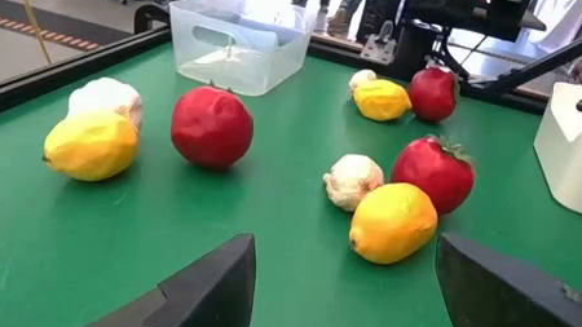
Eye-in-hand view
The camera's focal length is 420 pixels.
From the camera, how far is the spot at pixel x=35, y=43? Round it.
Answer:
The spot at pixel x=35, y=43 sits about 270cm away.
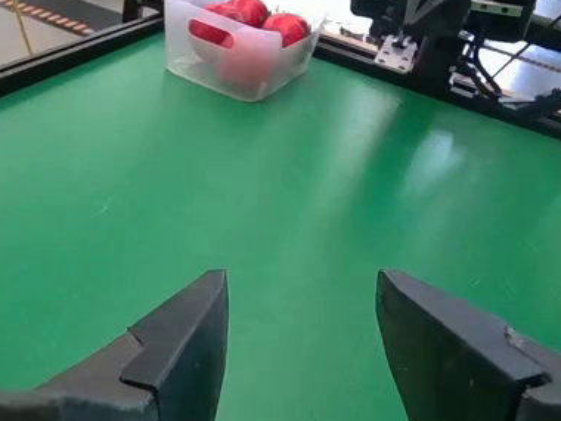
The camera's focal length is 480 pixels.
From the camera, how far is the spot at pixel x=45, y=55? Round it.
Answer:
The spot at pixel x=45, y=55 sits about 48cm away.
